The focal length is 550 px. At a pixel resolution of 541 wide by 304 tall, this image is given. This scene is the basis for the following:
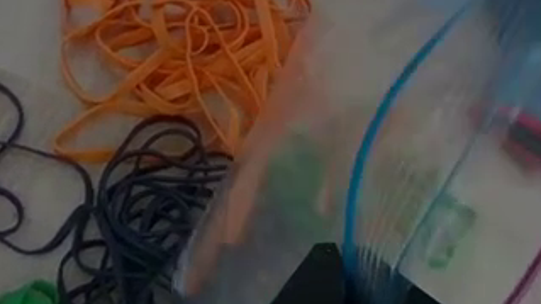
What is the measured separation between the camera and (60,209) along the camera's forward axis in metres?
0.246

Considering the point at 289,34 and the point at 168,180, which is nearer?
the point at 168,180

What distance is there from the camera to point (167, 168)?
10.36 inches

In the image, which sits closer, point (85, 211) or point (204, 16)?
point (85, 211)

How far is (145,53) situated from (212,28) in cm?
3.7

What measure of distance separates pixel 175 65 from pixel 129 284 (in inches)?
4.16

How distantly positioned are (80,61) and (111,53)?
0.051 feet

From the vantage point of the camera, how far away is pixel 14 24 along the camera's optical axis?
261mm

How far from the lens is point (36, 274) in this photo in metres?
0.235

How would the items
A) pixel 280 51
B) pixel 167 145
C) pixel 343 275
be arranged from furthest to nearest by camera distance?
pixel 280 51 → pixel 167 145 → pixel 343 275

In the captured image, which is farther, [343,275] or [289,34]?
[289,34]

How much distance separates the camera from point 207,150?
27.1 cm

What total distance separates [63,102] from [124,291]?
92 mm

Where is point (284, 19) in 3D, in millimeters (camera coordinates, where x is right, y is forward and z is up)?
(8, 303, 72)

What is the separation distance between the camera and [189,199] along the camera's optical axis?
26.0cm

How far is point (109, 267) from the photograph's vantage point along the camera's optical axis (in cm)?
24.0

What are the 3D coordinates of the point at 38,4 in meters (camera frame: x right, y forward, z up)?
(-0.111, 0.268, 0.071)

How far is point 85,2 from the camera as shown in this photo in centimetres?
27.2

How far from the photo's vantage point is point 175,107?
0.267 metres

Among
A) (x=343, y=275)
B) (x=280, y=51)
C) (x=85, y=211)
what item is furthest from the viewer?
(x=280, y=51)

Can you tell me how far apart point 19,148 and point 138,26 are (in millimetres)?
81

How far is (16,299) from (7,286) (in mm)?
13

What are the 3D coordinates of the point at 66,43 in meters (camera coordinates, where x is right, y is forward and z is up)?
(-0.097, 0.265, 0.052)
